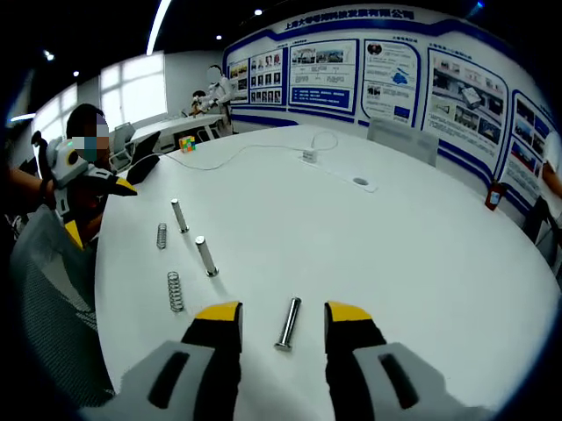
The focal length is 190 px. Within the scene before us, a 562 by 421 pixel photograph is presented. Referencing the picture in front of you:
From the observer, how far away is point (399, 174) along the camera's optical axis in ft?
1.684

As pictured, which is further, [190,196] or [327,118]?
[327,118]

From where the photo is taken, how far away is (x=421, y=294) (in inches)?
7.19

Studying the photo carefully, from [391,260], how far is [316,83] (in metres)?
2.554

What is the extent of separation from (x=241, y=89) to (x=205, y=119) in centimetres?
208.4

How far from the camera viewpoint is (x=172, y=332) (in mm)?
143

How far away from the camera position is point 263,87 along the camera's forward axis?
2721 millimetres

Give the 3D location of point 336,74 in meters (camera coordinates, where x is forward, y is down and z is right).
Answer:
(1.718, -1.731, 0.643)

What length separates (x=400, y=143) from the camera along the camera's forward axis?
79.3cm

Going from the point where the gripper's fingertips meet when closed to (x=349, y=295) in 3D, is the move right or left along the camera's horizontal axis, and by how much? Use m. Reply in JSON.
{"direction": "right", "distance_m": 0.072}

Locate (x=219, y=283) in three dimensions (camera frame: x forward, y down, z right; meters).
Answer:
(0.203, 0.082, -0.077)

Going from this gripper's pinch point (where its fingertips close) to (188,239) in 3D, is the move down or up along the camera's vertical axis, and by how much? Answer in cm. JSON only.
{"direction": "up", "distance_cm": 2.6}

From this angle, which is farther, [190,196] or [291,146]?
[291,146]

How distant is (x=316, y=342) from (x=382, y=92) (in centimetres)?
221.9

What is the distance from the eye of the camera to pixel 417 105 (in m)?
1.253

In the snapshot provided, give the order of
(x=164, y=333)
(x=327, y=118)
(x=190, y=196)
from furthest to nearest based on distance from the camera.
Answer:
1. (x=327, y=118)
2. (x=190, y=196)
3. (x=164, y=333)

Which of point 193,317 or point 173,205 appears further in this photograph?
point 173,205

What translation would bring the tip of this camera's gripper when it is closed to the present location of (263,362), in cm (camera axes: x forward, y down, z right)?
(0.7, 7.5, -2.3)

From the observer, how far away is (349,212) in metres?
0.328

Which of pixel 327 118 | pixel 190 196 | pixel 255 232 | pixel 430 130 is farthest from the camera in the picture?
pixel 327 118

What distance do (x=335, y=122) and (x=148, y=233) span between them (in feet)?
7.975

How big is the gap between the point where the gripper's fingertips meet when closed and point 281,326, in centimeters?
6.5

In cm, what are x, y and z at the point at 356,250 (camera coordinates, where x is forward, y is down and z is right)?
(25.3, 5.1, 10.6)

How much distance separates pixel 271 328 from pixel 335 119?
246.8 centimetres

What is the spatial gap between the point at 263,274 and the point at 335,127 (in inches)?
95.02

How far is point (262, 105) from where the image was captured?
9.826 feet

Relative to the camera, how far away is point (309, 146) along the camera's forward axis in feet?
2.208
